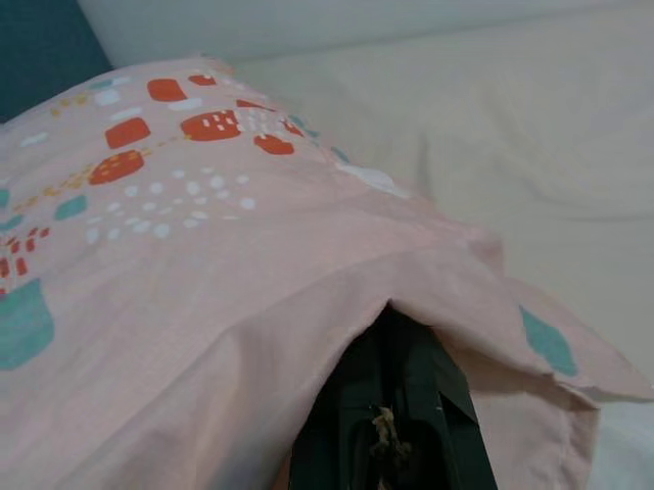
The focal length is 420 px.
I'd like to know which is nearer the camera: the spot at x=582, y=179 or the spot at x=106, y=34.
Answer:
the spot at x=582, y=179
is the spot at x=242, y=267 further away than 8 centimetres from cam
Write 1 for yes and 0 for no.
Answer:
1
Range to the spot at x=347, y=25?
Answer:
83.3 centimetres
How far is the spot at x=172, y=181 from me, looking through this camera?
Answer:
18.5 centimetres
Estimate the camera's range to the spot at x=498, y=356.
Answer:
9.6 centimetres
Depth estimate for the spot at x=507, y=407, please.
Answer:
10.7 centimetres
How far from the spot at x=347, y=25 is the spot at x=507, y=407?
Answer:
86.9 centimetres
